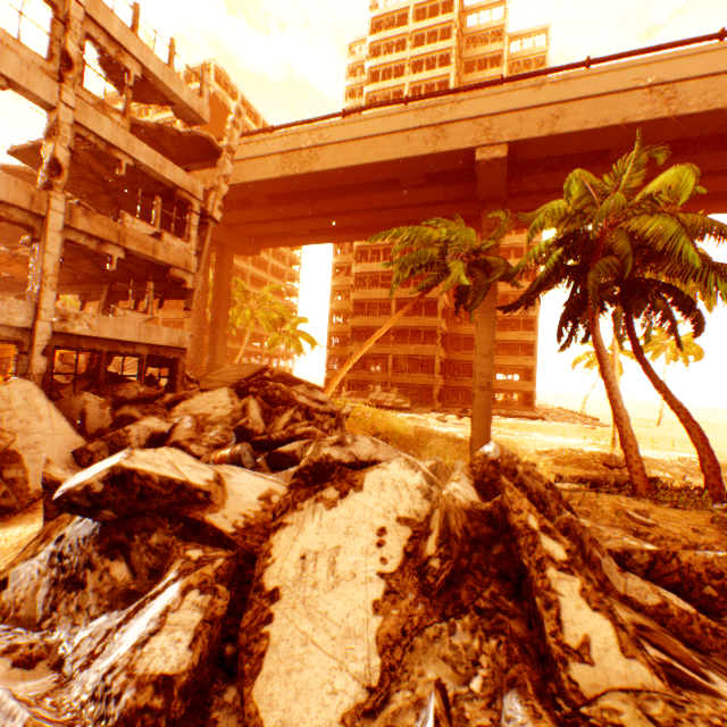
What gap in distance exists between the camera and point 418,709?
2109 mm

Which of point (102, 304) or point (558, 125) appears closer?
point (102, 304)

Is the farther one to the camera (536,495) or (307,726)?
(536,495)

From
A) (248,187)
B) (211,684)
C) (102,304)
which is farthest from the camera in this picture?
(248,187)

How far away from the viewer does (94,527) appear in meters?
3.66

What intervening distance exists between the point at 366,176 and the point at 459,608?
2514cm

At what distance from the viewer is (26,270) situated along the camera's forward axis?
16.5 metres

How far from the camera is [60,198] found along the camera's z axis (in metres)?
9.96

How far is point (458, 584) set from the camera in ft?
8.93

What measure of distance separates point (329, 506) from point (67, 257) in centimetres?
1657

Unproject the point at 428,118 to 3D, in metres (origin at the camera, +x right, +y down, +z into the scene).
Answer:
(3.71, -13.90, 20.64)

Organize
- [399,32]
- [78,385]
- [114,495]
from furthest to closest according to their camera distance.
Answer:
[399,32] > [78,385] > [114,495]

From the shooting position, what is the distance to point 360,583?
9.55 feet

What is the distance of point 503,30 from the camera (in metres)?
42.0

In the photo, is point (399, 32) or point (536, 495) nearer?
point (536, 495)

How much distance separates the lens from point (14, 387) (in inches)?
331

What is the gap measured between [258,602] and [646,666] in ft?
8.58

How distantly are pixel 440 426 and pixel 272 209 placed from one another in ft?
71.1

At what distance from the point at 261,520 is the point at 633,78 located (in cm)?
2456

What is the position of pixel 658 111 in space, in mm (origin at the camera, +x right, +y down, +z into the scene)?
(13900, -11865, 17141)

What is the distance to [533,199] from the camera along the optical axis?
82.3 ft

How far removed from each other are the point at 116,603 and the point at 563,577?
3703 mm

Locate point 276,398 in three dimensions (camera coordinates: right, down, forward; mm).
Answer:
(-2805, 1118, 11734)
